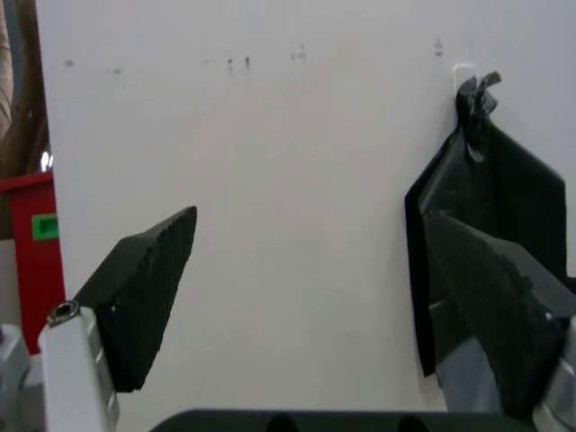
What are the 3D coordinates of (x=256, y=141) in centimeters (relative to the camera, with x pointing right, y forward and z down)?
(-5.4, 52.0, -10.3)

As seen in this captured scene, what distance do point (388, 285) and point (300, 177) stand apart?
22.8 centimetres

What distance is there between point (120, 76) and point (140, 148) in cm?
9.7

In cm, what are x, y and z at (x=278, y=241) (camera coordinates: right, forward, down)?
(-1.5, 52.4, 3.1)

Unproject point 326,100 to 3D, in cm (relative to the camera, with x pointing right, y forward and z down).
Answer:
(7.3, 53.7, -16.4)

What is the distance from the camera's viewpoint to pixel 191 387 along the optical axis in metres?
0.503

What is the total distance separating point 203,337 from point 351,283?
0.276m

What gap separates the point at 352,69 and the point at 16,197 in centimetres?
70.2

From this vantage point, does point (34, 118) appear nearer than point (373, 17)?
No

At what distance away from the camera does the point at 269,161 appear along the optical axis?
1.715 ft

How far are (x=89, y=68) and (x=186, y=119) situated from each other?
6.62 inches

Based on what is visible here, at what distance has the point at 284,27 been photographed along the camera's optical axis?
527mm

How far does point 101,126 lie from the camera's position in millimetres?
482

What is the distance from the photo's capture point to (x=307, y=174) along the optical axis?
0.532 metres

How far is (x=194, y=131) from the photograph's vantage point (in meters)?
0.504

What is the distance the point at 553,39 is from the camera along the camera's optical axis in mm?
602

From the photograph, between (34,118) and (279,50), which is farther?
(34,118)

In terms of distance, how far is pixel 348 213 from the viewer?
1.779 ft

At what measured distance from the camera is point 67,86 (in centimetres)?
47.4

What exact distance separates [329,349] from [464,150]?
0.377 m
